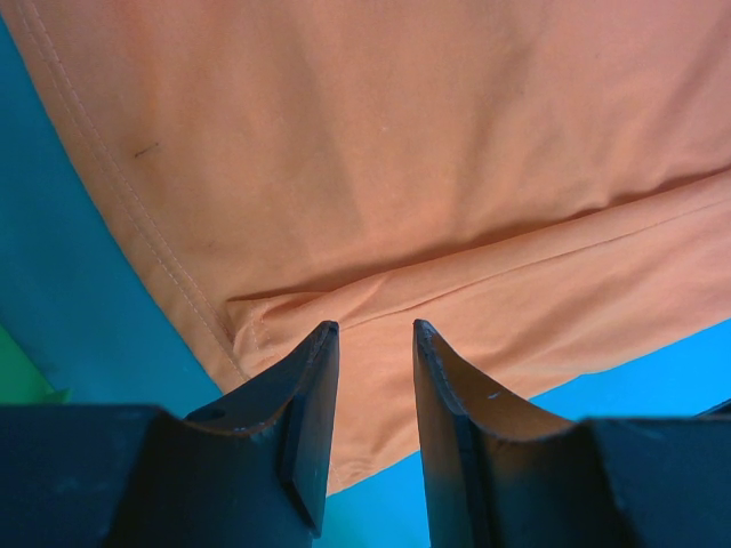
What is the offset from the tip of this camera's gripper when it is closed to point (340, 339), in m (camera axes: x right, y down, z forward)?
(-0.015, 0.011, 0.056)

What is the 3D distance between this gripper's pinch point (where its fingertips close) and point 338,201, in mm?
59

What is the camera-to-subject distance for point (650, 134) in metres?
0.206

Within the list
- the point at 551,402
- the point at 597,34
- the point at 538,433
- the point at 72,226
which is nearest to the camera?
the point at 538,433

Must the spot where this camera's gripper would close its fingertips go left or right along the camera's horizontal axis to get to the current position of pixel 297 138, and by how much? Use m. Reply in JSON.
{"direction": "left", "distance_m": 0.028}

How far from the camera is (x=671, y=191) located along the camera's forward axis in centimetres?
22.5

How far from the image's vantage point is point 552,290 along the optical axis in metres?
0.228

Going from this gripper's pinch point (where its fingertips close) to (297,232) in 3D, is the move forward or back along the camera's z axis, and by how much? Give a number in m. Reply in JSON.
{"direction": "forward", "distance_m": 0.031}

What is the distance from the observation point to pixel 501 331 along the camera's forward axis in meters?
0.232

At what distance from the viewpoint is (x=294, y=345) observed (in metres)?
0.193

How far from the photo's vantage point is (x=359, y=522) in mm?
289

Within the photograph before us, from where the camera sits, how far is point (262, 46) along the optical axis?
0.146m

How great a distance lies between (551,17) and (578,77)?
28mm

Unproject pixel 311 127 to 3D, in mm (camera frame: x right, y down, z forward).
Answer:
(-22, -54, 163)

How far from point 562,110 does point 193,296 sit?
0.172 m

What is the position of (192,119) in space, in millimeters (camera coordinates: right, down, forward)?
(-61, -53, 150)

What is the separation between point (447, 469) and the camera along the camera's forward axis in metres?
0.072

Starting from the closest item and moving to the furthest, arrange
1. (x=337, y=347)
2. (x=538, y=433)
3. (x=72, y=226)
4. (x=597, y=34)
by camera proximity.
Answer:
(x=538, y=433), (x=337, y=347), (x=72, y=226), (x=597, y=34)

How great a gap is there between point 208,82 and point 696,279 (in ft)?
0.931

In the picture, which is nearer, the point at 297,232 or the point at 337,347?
the point at 337,347

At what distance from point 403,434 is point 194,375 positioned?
0.388 feet

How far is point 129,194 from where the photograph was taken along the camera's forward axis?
0.155m

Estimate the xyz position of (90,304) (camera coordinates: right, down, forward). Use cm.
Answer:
(-10.9, 1.1, 17.2)

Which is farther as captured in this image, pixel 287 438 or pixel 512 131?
pixel 512 131

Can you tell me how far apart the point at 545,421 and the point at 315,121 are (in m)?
0.130

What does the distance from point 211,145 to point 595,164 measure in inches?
6.56

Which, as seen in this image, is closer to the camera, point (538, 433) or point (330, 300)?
point (538, 433)
